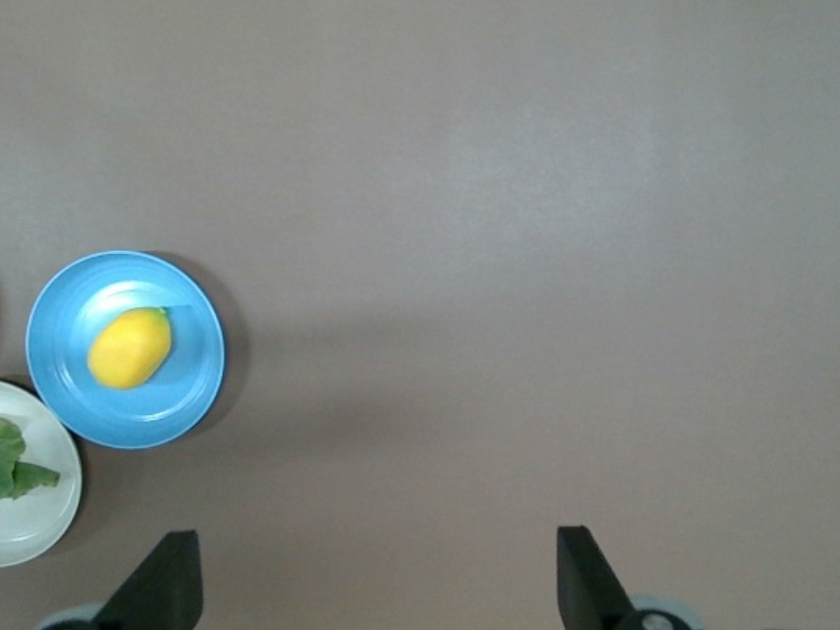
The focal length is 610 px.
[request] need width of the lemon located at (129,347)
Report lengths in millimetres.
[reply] 57 millimetres
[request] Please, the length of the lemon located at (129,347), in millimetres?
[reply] 83 millimetres
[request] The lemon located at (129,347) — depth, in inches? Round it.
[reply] 21 inches
